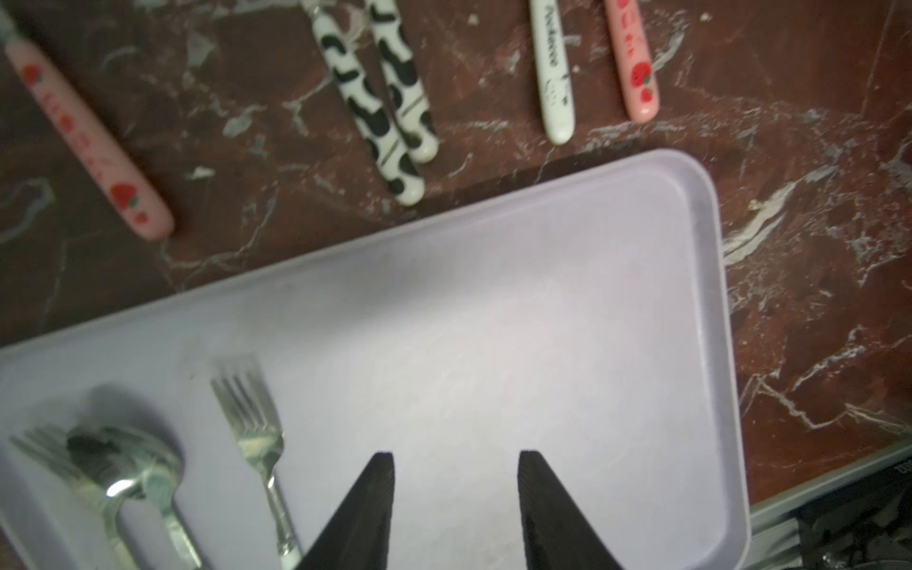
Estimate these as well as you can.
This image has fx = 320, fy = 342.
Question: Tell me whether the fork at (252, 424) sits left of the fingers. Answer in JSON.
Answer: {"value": true}

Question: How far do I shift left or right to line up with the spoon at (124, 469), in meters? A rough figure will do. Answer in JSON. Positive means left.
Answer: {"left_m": 0.15}

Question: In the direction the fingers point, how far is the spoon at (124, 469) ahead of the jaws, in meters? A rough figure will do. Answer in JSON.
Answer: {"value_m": 0.03}

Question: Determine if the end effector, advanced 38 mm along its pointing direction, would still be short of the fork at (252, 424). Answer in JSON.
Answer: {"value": true}

